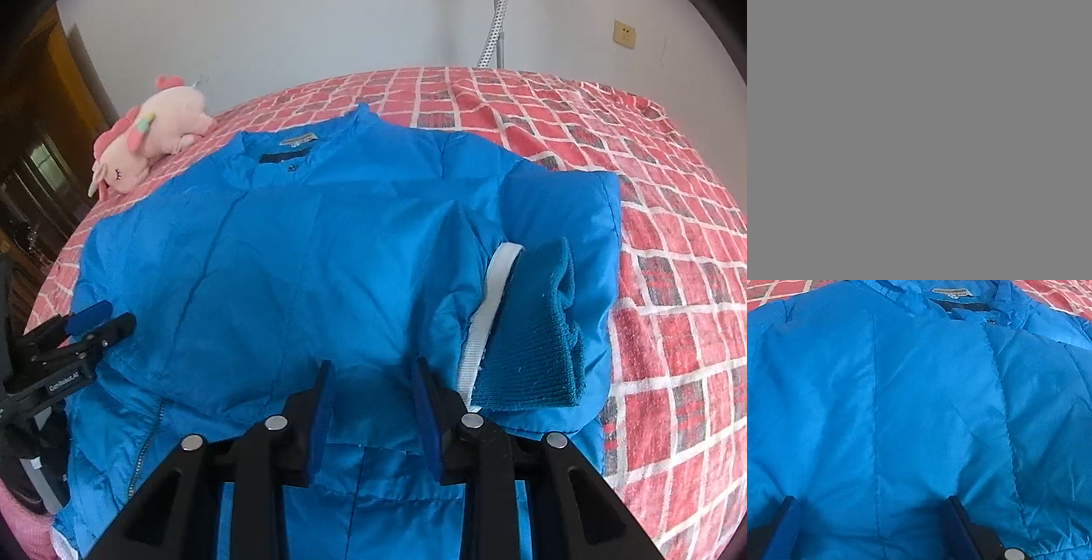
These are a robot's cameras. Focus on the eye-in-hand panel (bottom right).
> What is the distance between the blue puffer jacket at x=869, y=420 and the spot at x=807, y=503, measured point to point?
0.044 m.
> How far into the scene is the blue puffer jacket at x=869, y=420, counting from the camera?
0.117 m.
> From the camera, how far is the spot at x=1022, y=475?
0.117 m.
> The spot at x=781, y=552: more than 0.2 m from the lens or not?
No.
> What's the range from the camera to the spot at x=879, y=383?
0.126 m.
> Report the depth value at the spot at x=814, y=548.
0.090 m.
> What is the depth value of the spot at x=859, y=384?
0.124 m.
